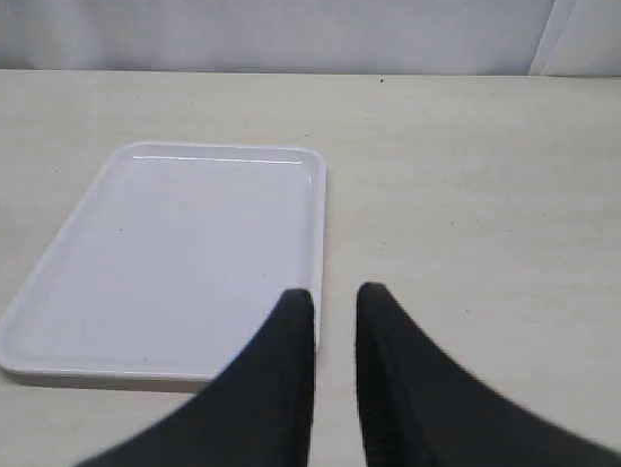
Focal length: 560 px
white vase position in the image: Can't see any white vase.
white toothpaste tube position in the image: Can't see any white toothpaste tube.
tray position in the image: 167,253
